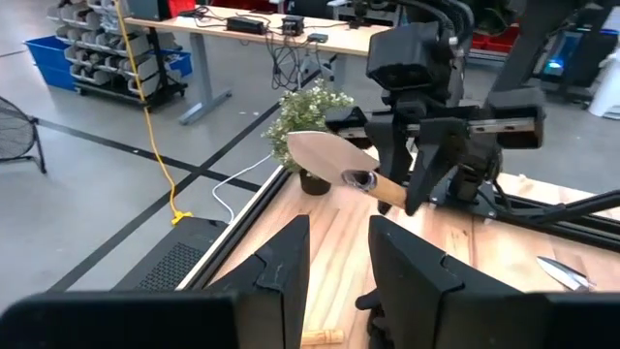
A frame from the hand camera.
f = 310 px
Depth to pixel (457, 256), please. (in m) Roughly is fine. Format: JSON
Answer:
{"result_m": 0.55}
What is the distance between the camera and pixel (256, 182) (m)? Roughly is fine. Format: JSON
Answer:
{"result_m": 2.06}
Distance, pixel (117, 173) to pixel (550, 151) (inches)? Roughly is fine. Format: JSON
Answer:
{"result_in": 129}
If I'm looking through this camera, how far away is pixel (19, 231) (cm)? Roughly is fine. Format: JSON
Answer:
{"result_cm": 165}
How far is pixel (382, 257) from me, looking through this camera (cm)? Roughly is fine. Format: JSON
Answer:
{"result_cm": 9}
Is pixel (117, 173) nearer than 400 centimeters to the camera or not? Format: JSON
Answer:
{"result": true}
